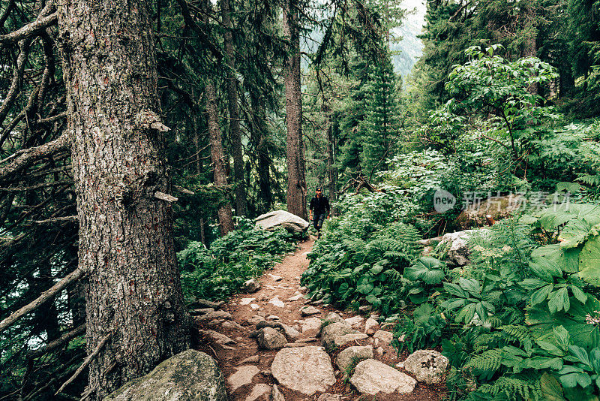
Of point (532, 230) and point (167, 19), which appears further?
point (167, 19)

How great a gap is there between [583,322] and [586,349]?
0.48 feet

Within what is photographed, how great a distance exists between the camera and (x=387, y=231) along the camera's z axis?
4.89 metres

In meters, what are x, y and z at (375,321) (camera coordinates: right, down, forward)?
(0.98, 1.57, 3.69)

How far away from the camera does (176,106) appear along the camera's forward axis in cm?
640

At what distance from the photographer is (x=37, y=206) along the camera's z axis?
302 cm

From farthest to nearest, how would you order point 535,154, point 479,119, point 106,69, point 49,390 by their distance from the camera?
point 479,119
point 535,154
point 49,390
point 106,69

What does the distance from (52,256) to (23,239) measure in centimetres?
64

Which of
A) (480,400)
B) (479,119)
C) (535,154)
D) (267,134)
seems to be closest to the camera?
(480,400)

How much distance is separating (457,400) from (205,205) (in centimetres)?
417

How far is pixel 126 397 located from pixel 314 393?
1.64 metres

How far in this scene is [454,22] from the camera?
41.6 ft

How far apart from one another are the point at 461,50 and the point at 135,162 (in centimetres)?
1384

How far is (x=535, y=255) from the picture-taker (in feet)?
5.97

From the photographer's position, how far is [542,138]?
5473mm

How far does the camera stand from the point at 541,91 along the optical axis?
41.3ft

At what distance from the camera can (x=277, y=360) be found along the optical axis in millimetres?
3240

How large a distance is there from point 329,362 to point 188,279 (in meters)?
4.25

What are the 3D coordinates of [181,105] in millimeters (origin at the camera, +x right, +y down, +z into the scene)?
(-2706, -2159, 6445)

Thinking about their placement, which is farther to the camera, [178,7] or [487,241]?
[178,7]

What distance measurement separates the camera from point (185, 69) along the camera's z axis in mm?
5121

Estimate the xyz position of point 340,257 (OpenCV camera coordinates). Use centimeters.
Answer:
(74, 105, 525)
